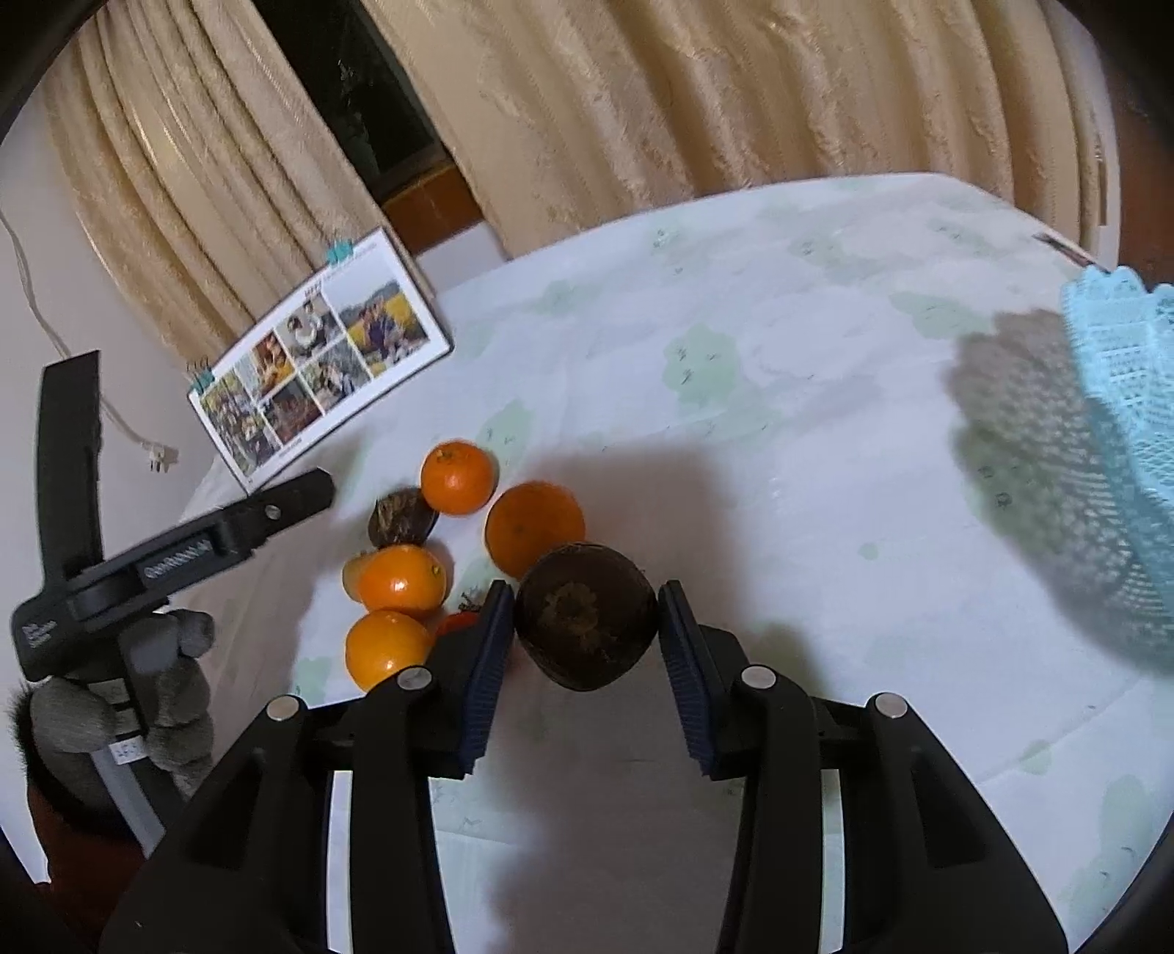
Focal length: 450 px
Using pixel coordinates with the origin at the top-left corner, does the small dark fruit located at (x=403, y=516) have a larger x value than the large dark brown fruit located at (x=584, y=623)?
No.
Would a leftward swipe starting at the large dark brown fruit located at (x=584, y=623), as seen by the camera, head toward the small dark fruit located at (x=403, y=516)?
Yes.
If a sonar at the camera pinged, whose echo would come back last, the large dark brown fruit located at (x=584, y=623) or the small dark fruit located at (x=403, y=516)?
The small dark fruit.
